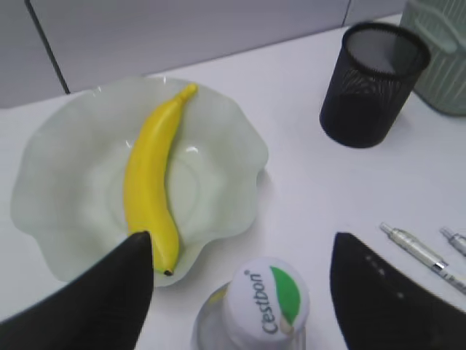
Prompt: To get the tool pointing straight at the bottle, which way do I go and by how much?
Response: Needs 7 millimetres to the right and 26 millimetres down to point at the bottle.

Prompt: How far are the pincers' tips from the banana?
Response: Around 183 millimetres, I'd say.

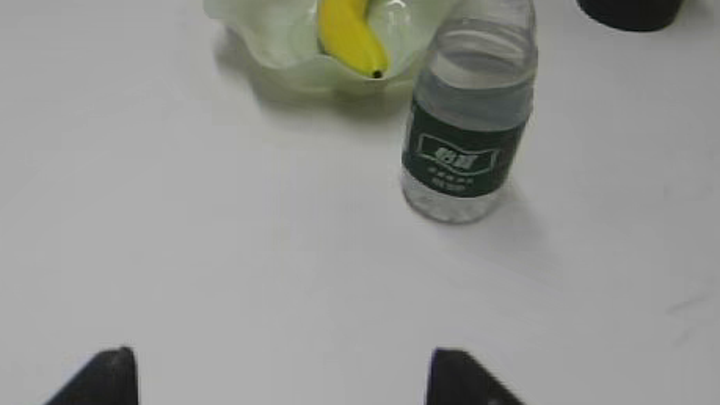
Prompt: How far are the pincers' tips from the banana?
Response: Around 432 millimetres, I'd say.

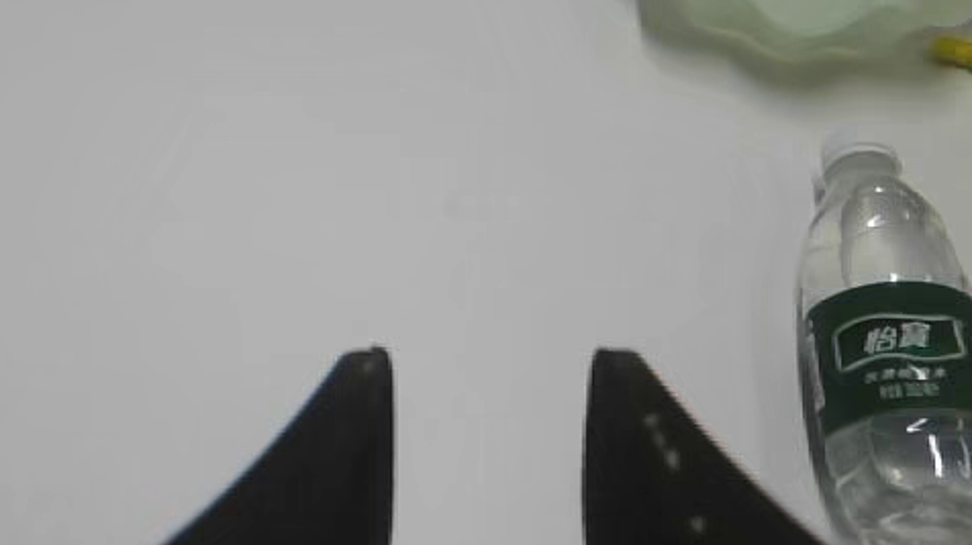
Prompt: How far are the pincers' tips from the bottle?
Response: Around 280 millimetres, I'd say.

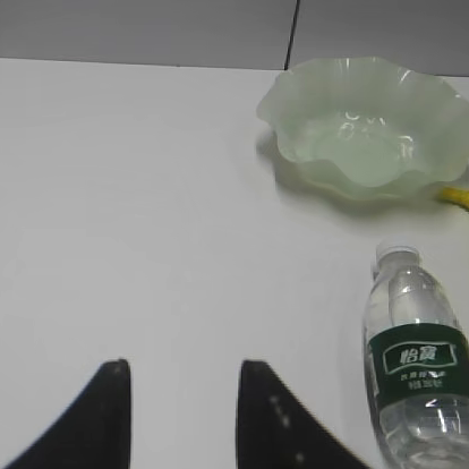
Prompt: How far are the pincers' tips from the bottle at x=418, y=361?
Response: Around 289 millimetres, I'd say.

